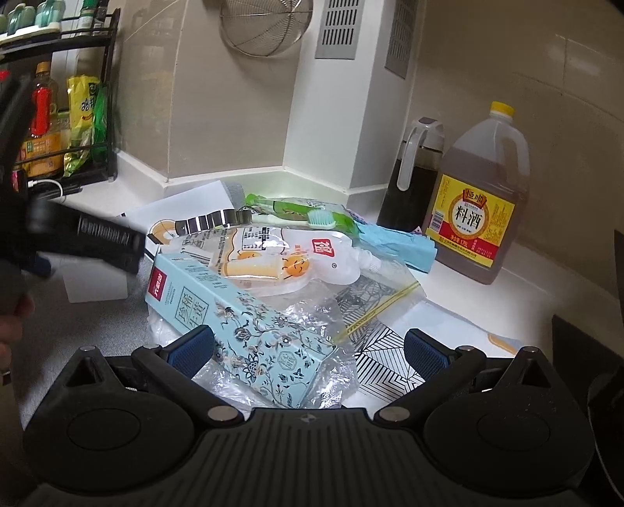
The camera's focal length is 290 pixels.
**Question:** How much farther into the scene does the dark sauce jug seen at (413, 183) lie than the light blue flowered carton seen at (242, 324)? Use a full sentence.
**Answer:** The front-to-back separation from the light blue flowered carton seen at (242, 324) back to the dark sauce jug seen at (413, 183) is 24.9 cm.

**Question:** How far from the camera would you say the point at (270, 43) is? Use a full sentence.
**Answer:** Relative to the camera, the point at (270, 43) sits at a depth of 34.8 cm.

**Question:** Less than 80 cm between the lens and the blue wrapper seen at (398, 248)? Write 1 for yes and 0 for no.
**Answer:** 1

**Question:** If I'm looking through this camera, how far away is the green toothbrush pack seen at (304, 213)? Use a full sentence.
**Answer:** The camera is separated from the green toothbrush pack seen at (304, 213) by 29.7 cm.

**Question:** How far from the cooking wine jug seen at (480, 211) is the dark sauce jug seen at (413, 183)? Use a full sentence.
**Answer:** In the real scene, the dark sauce jug seen at (413, 183) and the cooking wine jug seen at (480, 211) are separated by 11.2 cm, point to point.

**Question:** Find the distance between the point at (273, 256) and the camera. Answer in a sentence.
**Answer:** The camera's distance to the point at (273, 256) comes out to 23.6 cm.

